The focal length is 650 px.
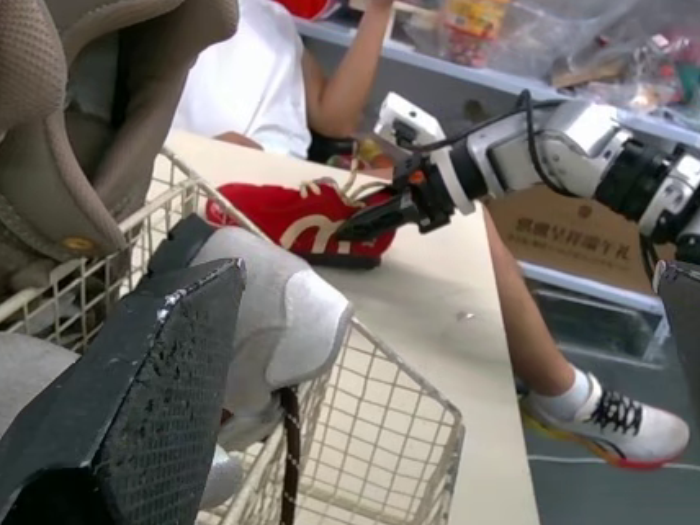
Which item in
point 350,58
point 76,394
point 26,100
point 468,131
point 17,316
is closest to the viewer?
point 76,394

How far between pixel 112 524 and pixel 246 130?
40.02 inches

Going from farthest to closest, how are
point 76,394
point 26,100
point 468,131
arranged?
point 468,131 → point 26,100 → point 76,394

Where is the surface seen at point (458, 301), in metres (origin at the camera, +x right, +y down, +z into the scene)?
(0.098, 0.035, 0.578)

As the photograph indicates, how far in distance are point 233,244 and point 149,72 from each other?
5.8 centimetres

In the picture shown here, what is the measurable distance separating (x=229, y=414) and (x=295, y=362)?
2.8 cm

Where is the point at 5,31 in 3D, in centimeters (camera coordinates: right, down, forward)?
(-6.1, -4.1, 11.5)

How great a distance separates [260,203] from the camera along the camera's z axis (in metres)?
0.562

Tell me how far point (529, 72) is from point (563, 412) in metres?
0.888

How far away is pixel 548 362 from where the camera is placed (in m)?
0.957

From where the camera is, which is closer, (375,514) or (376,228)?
(375,514)

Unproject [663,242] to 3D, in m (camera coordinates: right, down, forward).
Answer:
(0.236, -0.015, 0.470)

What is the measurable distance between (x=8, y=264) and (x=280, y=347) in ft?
0.257

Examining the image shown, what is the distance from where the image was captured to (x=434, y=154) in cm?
53.0

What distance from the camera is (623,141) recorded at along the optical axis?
46.5 centimetres

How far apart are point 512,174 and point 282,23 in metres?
0.798

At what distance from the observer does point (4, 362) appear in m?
0.122

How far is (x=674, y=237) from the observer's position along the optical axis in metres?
0.453

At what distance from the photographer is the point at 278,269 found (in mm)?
207

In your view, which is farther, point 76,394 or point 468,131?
point 468,131

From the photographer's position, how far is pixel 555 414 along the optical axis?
3.317 feet

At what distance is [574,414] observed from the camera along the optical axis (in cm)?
100.6

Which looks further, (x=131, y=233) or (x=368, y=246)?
(x=368, y=246)
